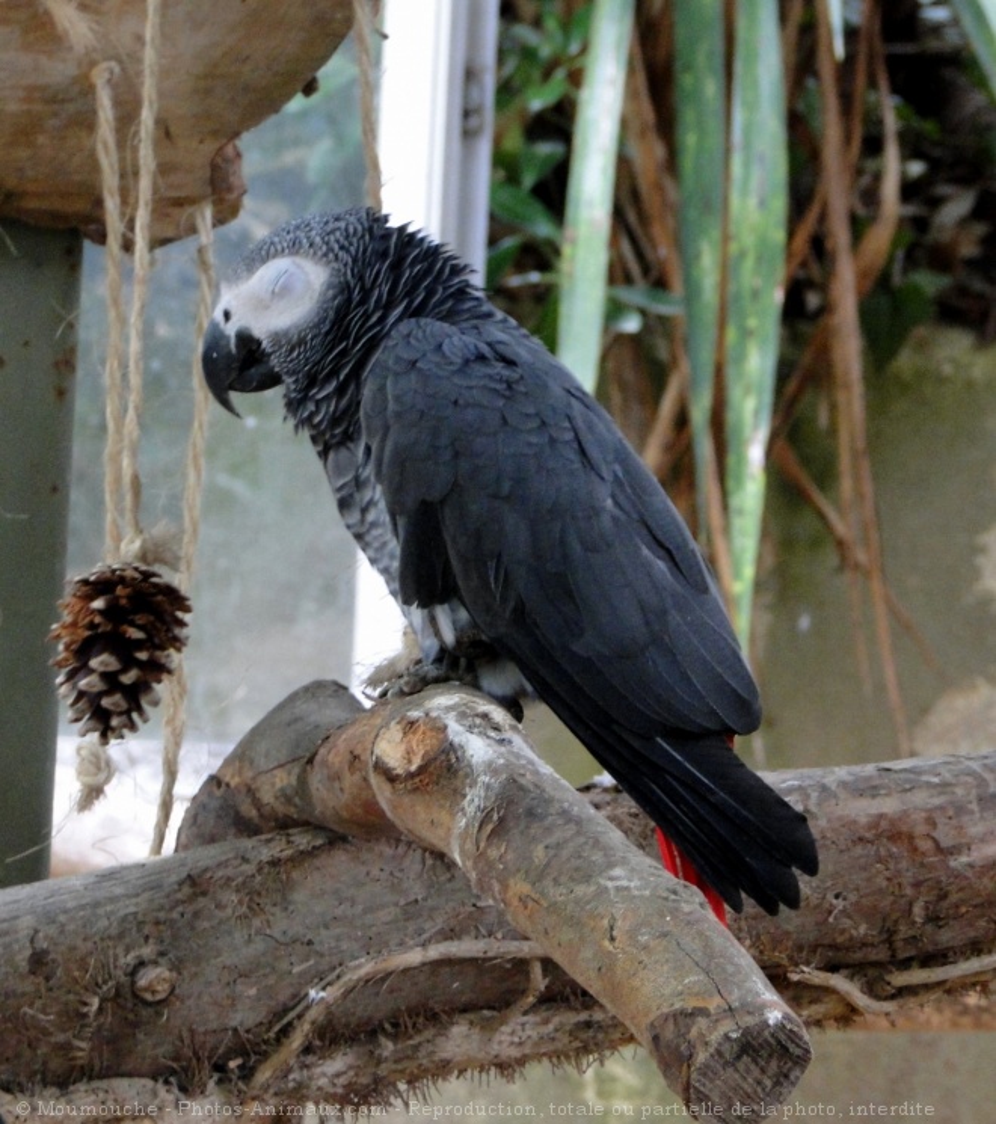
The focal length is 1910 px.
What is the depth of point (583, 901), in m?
0.59
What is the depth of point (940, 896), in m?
0.82
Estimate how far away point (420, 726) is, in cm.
68.5
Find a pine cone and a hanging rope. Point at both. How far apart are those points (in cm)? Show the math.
Pine cone: at (116, 646), depth: about 78.5 cm
Hanging rope: at (190, 533), depth: about 83.7 cm
Difference in the image plane: about 5.2 cm
Depth difference = 83.7 - 78.5 = 5.2 cm
Total distance = sqrt(difference in the image plane^2 + depth difference^2) = sqrt(5.2^2 + 5.2^2) = 7.4 cm
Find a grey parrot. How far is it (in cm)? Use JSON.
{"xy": [510, 522], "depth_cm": 84.8}
